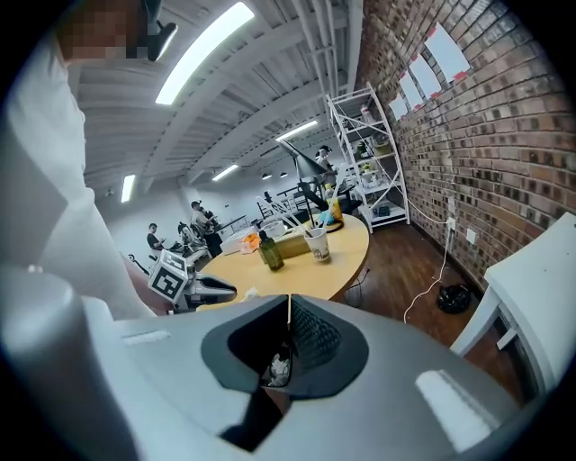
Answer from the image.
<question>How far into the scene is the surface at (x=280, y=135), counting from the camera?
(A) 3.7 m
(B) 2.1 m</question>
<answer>A</answer>
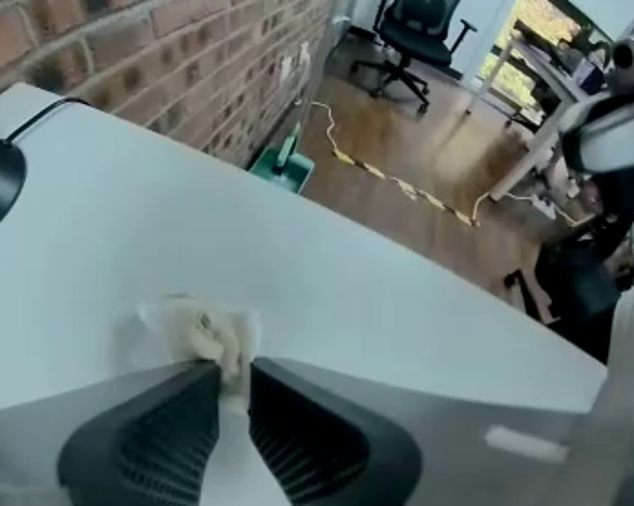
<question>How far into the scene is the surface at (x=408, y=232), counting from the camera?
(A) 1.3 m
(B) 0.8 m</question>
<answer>A</answer>
